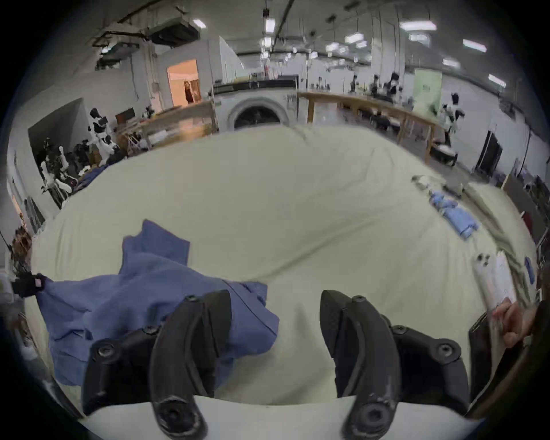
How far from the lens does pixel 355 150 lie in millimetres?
449

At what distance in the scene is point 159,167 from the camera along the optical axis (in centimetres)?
46.3

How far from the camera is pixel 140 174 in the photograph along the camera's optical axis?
45.0 cm

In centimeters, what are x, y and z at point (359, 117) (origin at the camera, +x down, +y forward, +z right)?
(-298.8, 372.9, 248.5)

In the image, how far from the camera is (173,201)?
1.008ft

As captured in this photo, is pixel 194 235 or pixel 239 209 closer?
pixel 194 235

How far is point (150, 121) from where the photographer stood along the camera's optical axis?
942 mm

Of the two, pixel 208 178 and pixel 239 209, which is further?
pixel 208 178

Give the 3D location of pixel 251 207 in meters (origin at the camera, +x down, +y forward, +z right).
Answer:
(-0.022, 0.277, -0.040)

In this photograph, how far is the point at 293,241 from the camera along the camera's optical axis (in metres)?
0.223

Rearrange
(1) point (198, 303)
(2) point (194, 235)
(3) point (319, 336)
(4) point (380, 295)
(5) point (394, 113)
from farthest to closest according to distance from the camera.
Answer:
(5) point (394, 113), (2) point (194, 235), (4) point (380, 295), (3) point (319, 336), (1) point (198, 303)

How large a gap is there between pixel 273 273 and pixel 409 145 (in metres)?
3.834

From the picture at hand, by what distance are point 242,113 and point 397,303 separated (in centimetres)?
127.3

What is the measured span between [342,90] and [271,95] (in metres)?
6.572

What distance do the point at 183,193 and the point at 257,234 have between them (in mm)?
216

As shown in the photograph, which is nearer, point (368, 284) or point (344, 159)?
point (368, 284)

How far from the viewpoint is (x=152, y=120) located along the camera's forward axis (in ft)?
3.082

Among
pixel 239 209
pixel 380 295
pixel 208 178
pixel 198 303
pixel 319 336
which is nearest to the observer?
pixel 198 303

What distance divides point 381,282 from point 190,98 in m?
6.740

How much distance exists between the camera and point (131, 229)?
0.255m

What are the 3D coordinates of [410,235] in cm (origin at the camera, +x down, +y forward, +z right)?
(2.7, 21.5, 23.1)

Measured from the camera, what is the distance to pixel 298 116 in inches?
41.24

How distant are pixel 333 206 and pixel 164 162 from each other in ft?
1.921
